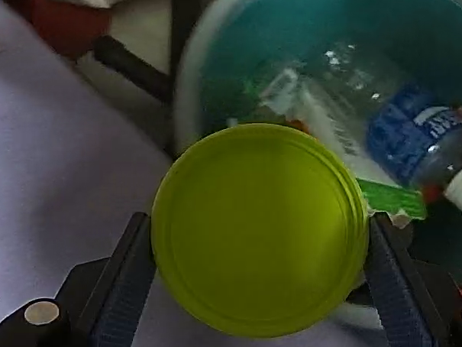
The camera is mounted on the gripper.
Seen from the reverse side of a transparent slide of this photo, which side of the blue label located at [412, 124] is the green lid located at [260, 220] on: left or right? right
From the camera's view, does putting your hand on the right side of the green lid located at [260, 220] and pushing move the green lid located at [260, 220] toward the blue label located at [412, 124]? no
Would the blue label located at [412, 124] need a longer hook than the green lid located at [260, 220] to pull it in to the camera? yes
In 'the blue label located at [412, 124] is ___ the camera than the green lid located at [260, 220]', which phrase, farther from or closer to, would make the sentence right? farther from
